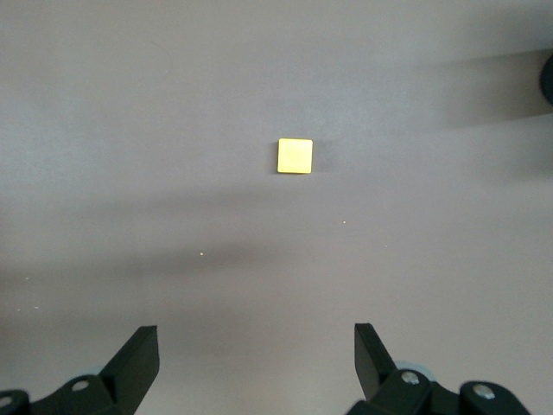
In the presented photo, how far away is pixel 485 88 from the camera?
517mm

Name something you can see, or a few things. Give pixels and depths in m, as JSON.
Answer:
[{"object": "block", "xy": [295, 156], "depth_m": 0.501}]

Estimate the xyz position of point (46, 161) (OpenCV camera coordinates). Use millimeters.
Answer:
(-382, -78, 545)

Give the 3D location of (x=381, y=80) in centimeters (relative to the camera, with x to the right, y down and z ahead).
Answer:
(16.0, -19.9, 51.7)

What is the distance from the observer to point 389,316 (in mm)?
581

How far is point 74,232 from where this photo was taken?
1.851 feet

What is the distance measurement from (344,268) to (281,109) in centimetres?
28.3

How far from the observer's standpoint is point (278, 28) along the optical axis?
507 millimetres

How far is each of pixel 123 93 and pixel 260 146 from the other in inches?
9.11

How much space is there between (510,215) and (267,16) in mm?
504

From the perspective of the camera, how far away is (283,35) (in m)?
0.51

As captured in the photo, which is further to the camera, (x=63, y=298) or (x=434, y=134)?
(x=63, y=298)

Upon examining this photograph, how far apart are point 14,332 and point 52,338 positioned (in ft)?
0.22

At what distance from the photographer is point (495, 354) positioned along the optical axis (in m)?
0.59

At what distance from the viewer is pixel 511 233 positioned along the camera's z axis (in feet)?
1.82

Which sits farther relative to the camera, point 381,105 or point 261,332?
point 261,332

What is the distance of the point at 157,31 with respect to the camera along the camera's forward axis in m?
0.51

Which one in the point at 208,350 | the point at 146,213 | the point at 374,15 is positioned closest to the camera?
the point at 374,15
